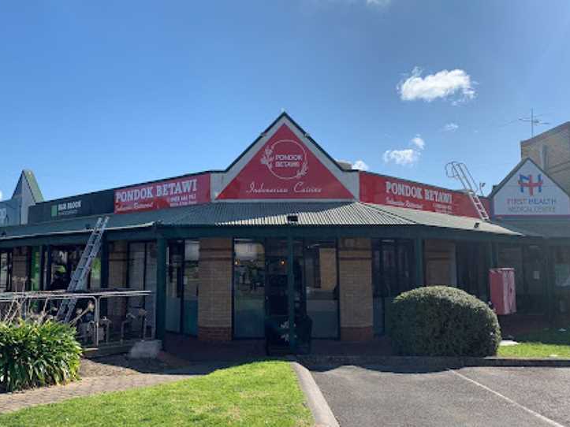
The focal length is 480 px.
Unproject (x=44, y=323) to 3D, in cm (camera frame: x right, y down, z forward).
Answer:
(-449, 206, 876)

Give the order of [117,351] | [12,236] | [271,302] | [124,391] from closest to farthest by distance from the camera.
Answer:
1. [124,391]
2. [117,351]
3. [271,302]
4. [12,236]

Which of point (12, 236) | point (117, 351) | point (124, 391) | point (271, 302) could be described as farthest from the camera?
point (12, 236)

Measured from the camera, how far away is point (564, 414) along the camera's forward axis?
6.64 metres

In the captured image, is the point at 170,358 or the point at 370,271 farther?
the point at 370,271

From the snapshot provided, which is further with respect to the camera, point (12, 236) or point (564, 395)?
point (12, 236)

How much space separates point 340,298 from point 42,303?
28.5 ft

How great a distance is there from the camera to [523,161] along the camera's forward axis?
65.4 ft

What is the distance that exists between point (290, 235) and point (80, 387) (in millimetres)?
5643

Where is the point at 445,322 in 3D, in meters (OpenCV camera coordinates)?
(3.36, 2.29, 10.18)

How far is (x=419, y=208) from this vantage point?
1666 centimetres

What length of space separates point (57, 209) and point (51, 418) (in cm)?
1664

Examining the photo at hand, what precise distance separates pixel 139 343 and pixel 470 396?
6728mm

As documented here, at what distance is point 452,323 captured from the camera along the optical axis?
10.1m

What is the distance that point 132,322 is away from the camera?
12303mm

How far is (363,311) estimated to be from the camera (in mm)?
13408

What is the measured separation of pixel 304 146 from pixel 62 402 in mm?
9548

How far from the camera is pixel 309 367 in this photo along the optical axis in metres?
9.67

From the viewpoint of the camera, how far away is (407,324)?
1040cm

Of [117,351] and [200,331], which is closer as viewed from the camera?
[117,351]

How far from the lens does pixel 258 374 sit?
7.96 m

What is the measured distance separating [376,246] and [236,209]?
4405 millimetres

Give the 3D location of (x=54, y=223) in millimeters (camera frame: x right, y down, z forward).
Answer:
(-9764, 417, 19901)
